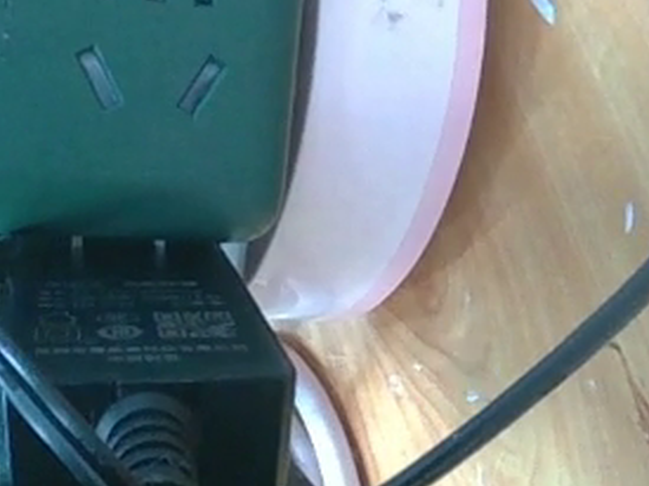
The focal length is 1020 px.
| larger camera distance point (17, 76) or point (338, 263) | point (338, 263) |
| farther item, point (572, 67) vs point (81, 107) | point (572, 67) |
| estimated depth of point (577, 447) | 16.0 centimeters |
